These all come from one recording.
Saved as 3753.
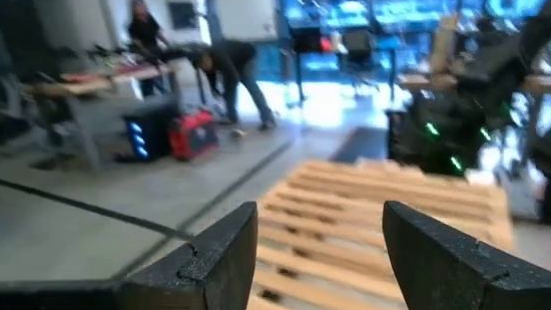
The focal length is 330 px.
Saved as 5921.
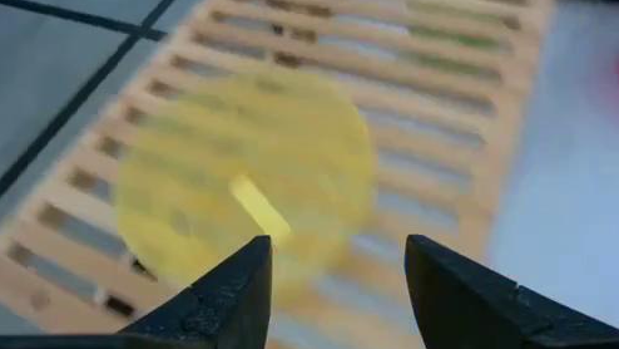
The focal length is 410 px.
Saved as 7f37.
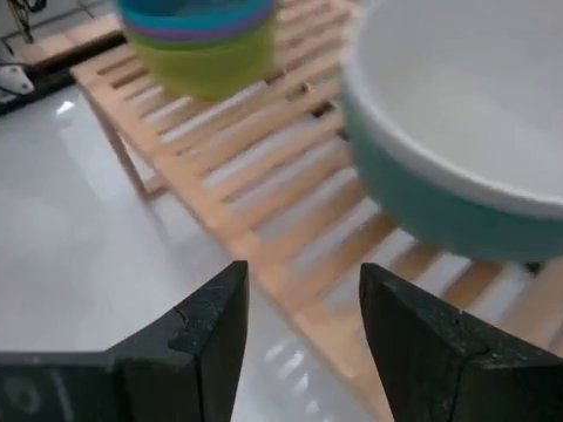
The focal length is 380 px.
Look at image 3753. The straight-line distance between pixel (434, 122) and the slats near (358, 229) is 0.2 m.
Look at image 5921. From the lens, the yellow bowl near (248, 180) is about 0.2 m away.
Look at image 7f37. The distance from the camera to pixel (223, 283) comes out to 0.1 m.
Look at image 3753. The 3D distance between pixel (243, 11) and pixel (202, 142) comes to 2.0 m.
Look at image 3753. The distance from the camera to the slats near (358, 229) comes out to 0.3 m.
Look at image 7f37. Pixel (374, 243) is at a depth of 0.2 m.
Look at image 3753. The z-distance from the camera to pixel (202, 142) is 3.7 m.
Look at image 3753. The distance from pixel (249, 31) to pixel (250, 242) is 4.7 m.
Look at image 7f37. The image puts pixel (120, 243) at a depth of 0.4 m.
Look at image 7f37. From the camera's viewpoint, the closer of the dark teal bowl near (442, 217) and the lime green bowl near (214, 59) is the dark teal bowl.
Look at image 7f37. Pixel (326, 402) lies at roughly 0.3 m from the camera.
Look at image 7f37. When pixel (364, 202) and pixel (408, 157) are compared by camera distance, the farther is pixel (364, 202).
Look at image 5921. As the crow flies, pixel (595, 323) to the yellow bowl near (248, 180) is 0.2 m.
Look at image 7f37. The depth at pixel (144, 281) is 0.4 m.
